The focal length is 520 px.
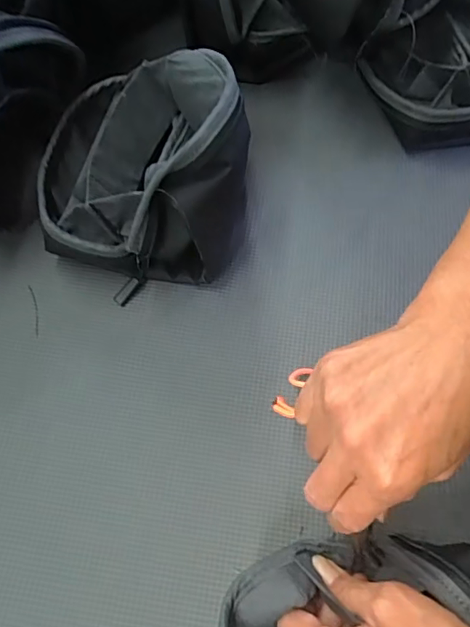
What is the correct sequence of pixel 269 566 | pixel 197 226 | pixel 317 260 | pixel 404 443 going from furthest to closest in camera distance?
pixel 317 260 → pixel 197 226 → pixel 269 566 → pixel 404 443

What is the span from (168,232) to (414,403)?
206 millimetres

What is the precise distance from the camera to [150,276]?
412 mm

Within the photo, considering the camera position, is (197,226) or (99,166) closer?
(197,226)

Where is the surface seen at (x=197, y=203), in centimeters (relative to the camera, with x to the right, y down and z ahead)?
(-2.5, -7.3, 34.3)

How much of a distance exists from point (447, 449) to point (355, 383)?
0.046 m

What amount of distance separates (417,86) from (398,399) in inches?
12.91

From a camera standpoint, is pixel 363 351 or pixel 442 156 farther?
pixel 442 156

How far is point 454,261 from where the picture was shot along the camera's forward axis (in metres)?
0.247

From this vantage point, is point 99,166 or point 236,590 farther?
point 99,166

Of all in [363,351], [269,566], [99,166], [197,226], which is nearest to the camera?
[363,351]

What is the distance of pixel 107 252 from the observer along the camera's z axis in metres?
0.374

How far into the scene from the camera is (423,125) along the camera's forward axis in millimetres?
438

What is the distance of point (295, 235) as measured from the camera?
0.444 meters

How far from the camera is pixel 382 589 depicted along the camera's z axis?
24.4 centimetres

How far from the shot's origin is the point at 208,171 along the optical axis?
1.100 feet

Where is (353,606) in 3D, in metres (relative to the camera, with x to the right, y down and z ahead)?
(0.058, 0.142, 0.254)

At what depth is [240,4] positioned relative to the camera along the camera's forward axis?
0.459 metres

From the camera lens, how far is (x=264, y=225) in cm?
45.4

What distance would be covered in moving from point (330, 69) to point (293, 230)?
17.7 centimetres

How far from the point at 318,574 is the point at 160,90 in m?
0.367

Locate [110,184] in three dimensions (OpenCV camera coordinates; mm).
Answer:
(-95, -98, 394)

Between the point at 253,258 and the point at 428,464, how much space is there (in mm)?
244
